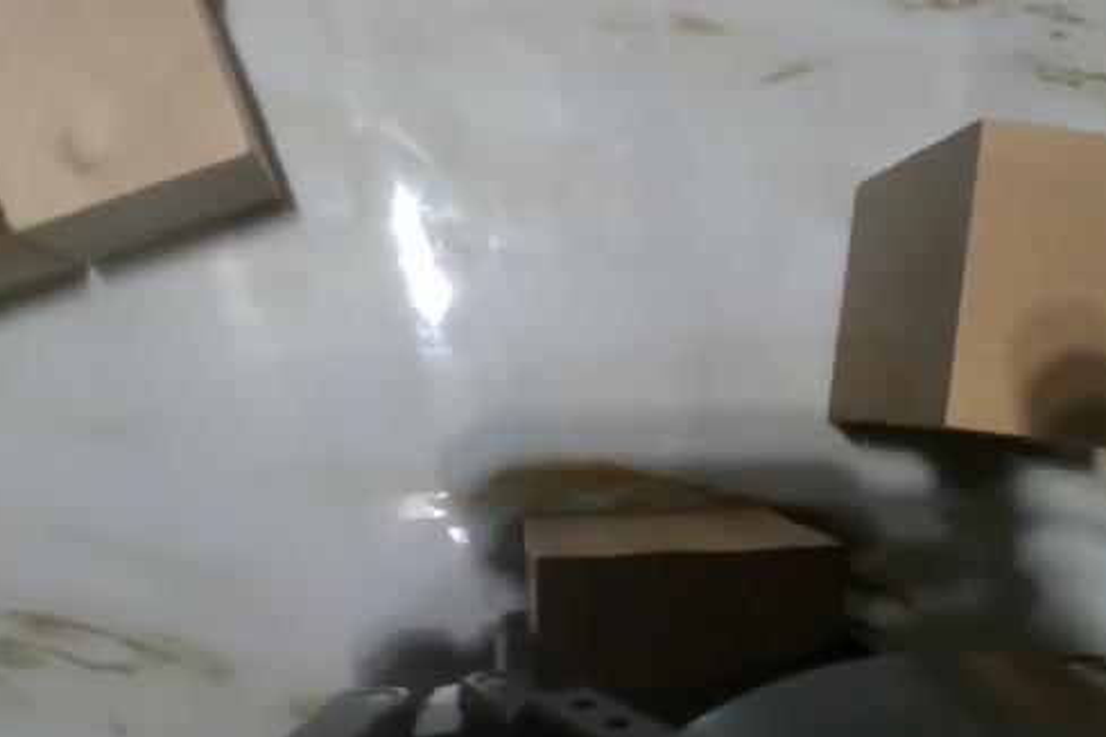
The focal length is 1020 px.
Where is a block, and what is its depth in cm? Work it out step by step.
Location: (1027, 328)
Edges: (1020, 434), (1049, 128)
Span in pixels = sqrt((1049 - 1020)**2 + (434 - 128)**2) = 307 px
Physical span ~ 5.8 cm
Distance from the camera = focal length * physical span / span in pixels = 1020 * 5.8 / 307 = 19.3 cm
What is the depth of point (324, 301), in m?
0.248
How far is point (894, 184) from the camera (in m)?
0.229
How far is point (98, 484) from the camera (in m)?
0.248
